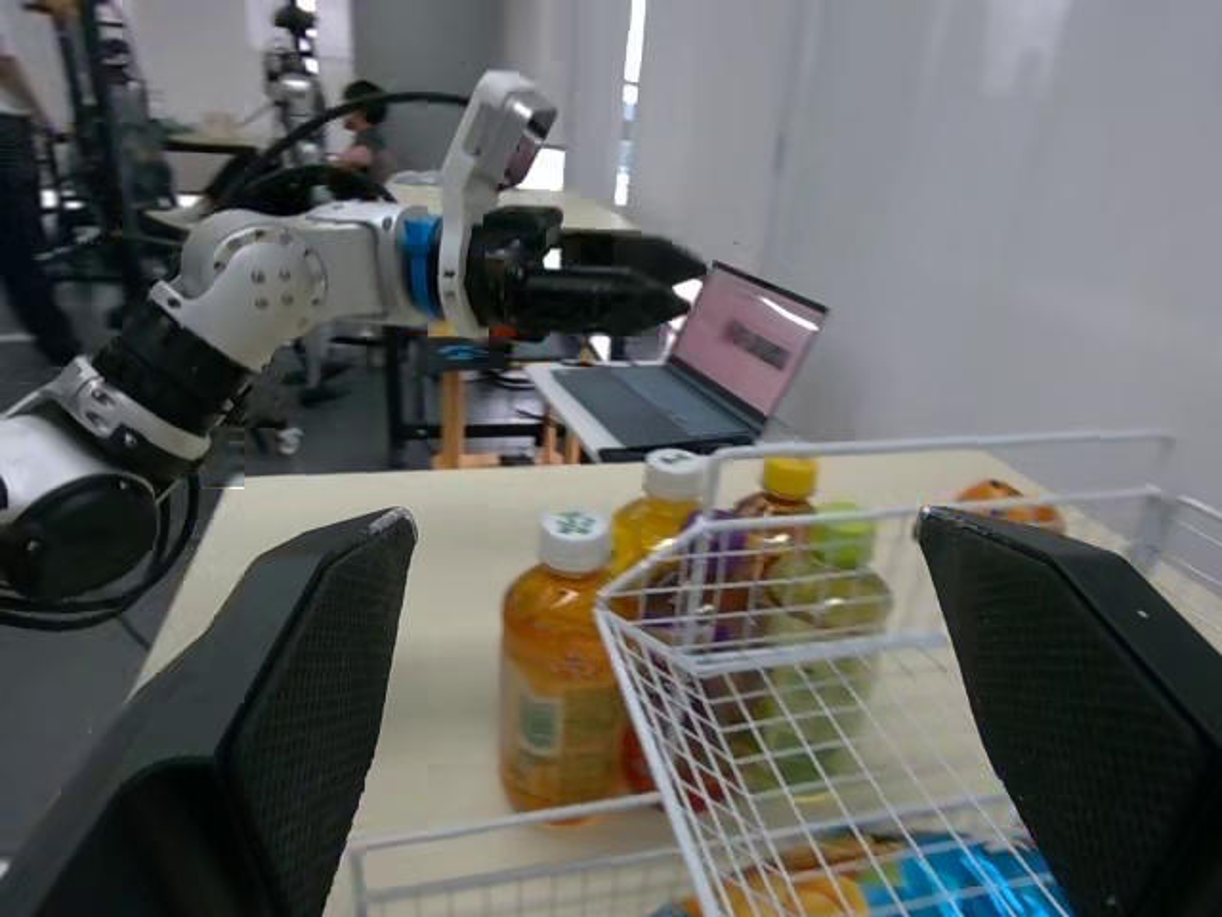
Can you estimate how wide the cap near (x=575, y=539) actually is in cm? about 3.1 centimeters
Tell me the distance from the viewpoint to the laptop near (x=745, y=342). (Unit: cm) about 124.8 centimeters
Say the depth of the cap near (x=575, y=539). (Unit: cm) about 32.2 centimeters
